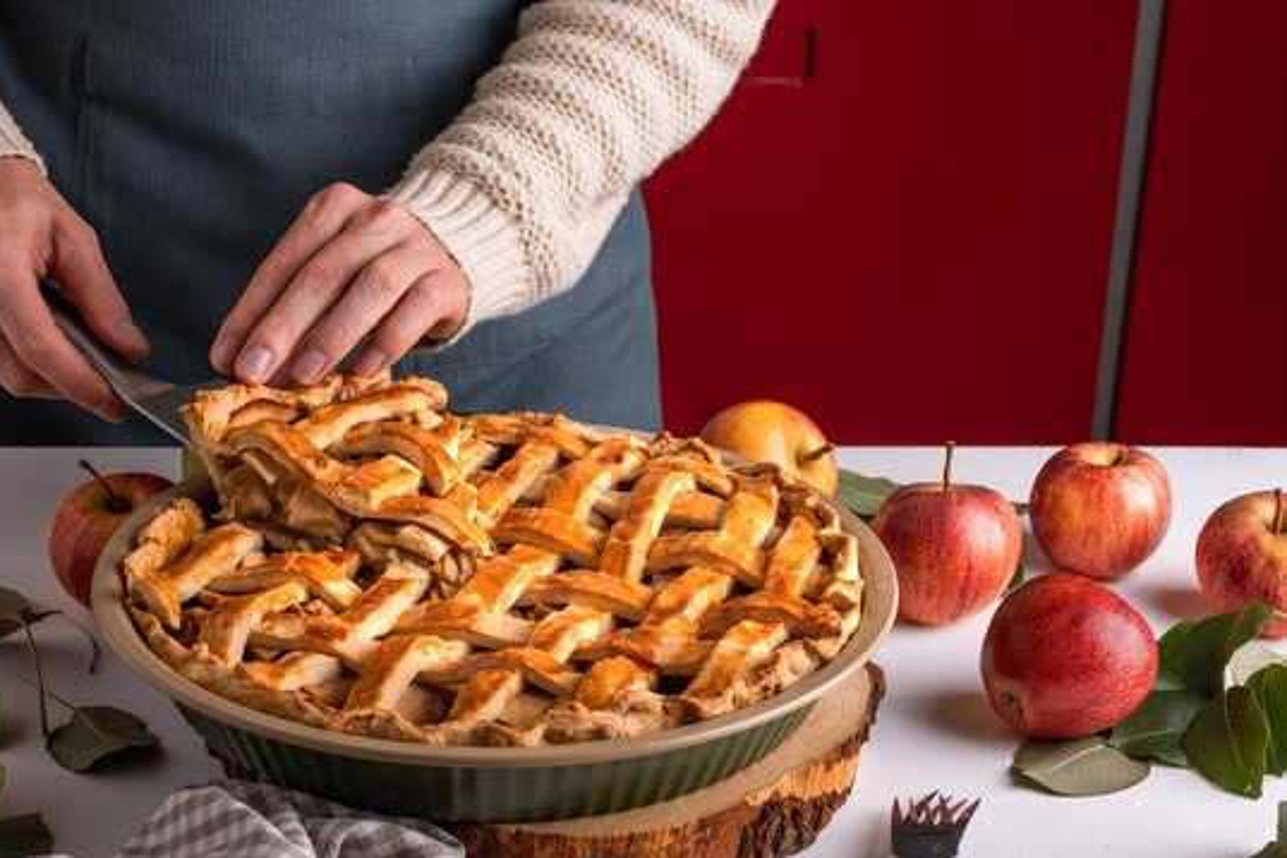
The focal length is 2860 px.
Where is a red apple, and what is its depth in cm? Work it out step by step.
Location: (947, 547)
Opposite edges: (950, 442), (957, 619)
Span in pixels = √((957 - 950)² + (619 - 442)²) = 177 px
Physical span ≈ 7.5 cm
Depth = focal length × physical span / span in pixels = 2860 × 7.5 / 177 = 121.2 cm
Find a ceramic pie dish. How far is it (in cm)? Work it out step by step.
Location: (490, 765)
Opposite edges: (109, 643), (863, 665)
Span in pixels = √((863 - 109)² + (665 - 643)²) = 754 px
Physical span ≈ 26.8 cm
Depth = focal length × physical span / span in pixels = 2860 × 26.8 / 754 = 101.7 cm
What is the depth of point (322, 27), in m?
1.399
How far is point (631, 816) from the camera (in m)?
1.030
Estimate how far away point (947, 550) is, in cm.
119.9
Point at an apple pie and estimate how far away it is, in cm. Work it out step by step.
Location: (485, 569)
Opposite edges: (140, 547), (859, 597)
Span in pixels = √((859 - 140)² + (597 - 547)²) = 721 px
Physical span ≈ 27.8 cm
Depth = focal length × physical span / span in pixels = 2860 × 27.8 / 721 = 110.3 cm
